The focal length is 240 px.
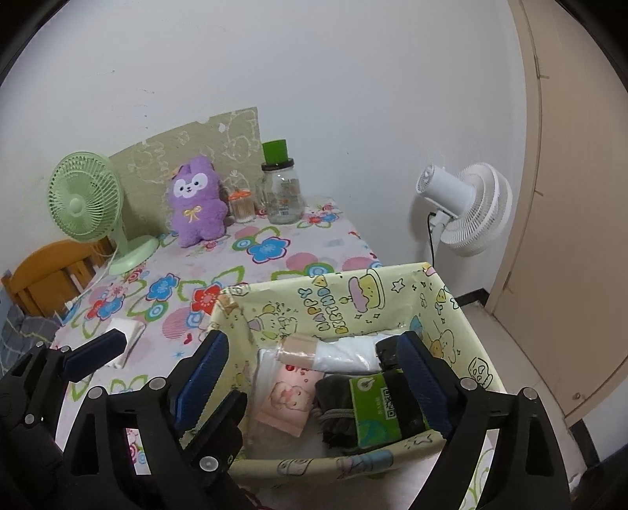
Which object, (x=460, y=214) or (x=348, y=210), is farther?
(x=348, y=210)

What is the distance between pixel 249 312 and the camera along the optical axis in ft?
0.726

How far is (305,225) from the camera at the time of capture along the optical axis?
0.527 m

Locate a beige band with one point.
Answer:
[299,351]

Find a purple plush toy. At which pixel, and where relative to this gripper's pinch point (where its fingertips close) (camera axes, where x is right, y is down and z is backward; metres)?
(196, 204), offset (-0.265, -0.184, -0.365)

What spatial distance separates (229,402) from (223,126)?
629mm

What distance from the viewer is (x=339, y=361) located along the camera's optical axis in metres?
0.209

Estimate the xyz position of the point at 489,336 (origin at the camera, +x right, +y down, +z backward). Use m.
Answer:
(0.948, 0.358, -1.003)

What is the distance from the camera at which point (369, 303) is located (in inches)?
8.74

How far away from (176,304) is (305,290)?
26.6cm

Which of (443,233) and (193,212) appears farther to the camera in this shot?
(443,233)

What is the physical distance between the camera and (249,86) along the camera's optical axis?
467 millimetres

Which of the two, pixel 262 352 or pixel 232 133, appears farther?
pixel 232 133

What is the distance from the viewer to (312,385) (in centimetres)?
20.1

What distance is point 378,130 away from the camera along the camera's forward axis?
0.590 metres

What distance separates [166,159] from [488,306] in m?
1.617

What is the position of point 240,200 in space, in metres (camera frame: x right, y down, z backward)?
(-0.172, -0.165, -0.550)

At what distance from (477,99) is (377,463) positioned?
996 mm

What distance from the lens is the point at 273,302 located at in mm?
216

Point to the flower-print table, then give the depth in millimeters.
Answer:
(275,251), 449 millimeters

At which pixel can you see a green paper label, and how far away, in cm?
[369,412], 13.9 cm
